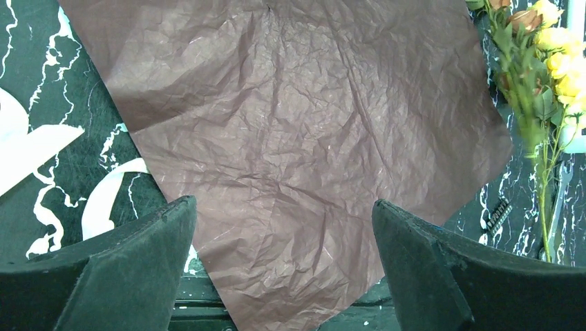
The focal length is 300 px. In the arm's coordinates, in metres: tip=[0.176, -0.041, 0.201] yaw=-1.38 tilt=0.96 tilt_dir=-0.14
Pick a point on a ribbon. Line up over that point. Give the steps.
Ribbon: at (41, 148)
Where the gripper would land: (211, 186)
Offset right in the picture ≈ -0.146 m
Offset up in the picture ≈ 0.035 m
Picture right, in the arm's axes = (cos(yaw), sin(yaw)) = (cos(-1.38), sin(-1.38)) = (0.190, -0.982)
Picture up, in the arm's axes = (-sin(yaw), cos(yaw)) = (0.982, 0.190)
Move = offset right × picture right + offset up × picture up = -0.146 × (0.190, -0.982) + 0.035 × (0.982, 0.190) = (0.007, 0.150) m
Target = tip + move = (0.176, -0.041) + (0.007, 0.150) = (0.183, 0.109) m
Length of the move = √(0.007² + 0.150²) = 0.150 m
Lined up to begin with (within 0.02 m)? 0.150 ≥ 0.02, so no
